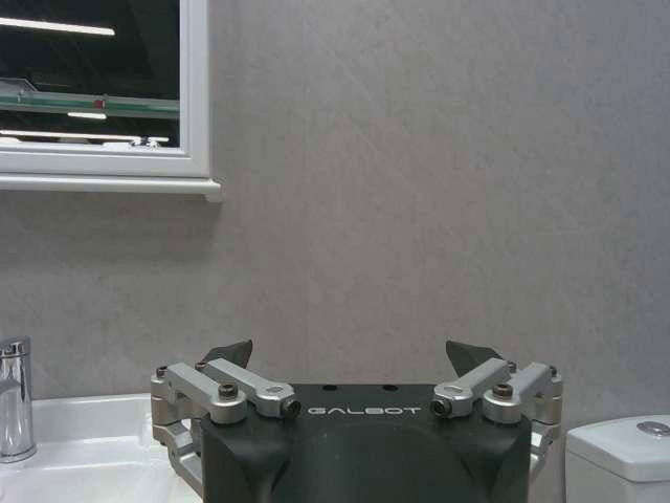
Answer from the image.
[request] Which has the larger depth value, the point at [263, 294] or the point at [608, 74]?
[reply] the point at [608, 74]
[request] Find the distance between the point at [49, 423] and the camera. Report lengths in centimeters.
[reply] 70cm
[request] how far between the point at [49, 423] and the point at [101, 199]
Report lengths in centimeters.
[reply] 40cm
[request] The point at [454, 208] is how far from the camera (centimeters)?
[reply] 91cm
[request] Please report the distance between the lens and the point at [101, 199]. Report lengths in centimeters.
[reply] 76cm
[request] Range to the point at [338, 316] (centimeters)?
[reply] 85cm
